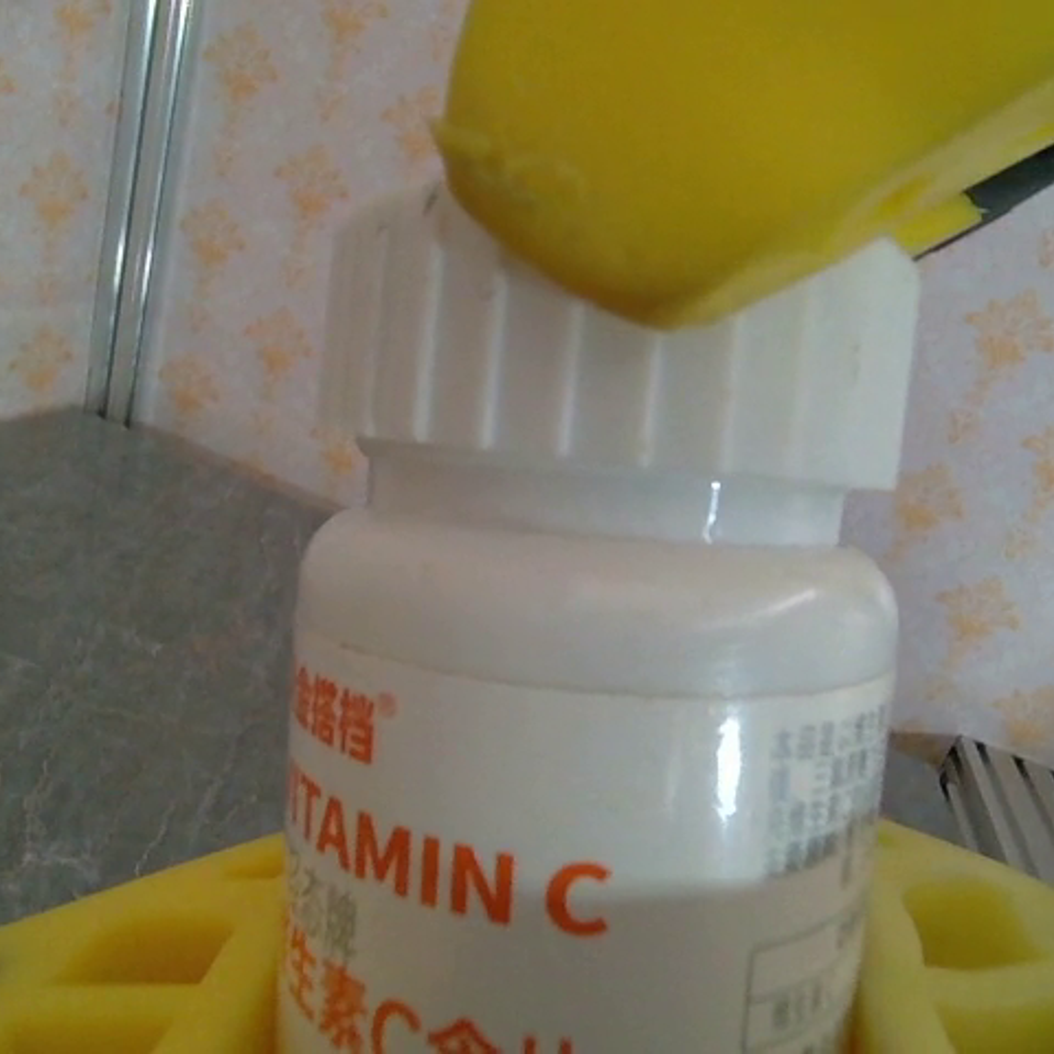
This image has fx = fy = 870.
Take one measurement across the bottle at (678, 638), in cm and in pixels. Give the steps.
True size ≈ 4.2 cm
Opposite edges: (298, 615), (894, 651)
Size in the image = √((894 - 298)² + (651 - 615)²) = 597 px
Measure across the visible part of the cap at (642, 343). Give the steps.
True size ≈ 4.1 cm
Opposite edges: (330, 302), (907, 378)
Size in the image = √((907 - 330)² + (378 - 302)²) = 582 px
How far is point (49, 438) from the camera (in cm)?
61.9
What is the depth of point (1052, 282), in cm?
54.7
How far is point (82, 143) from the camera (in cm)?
60.4
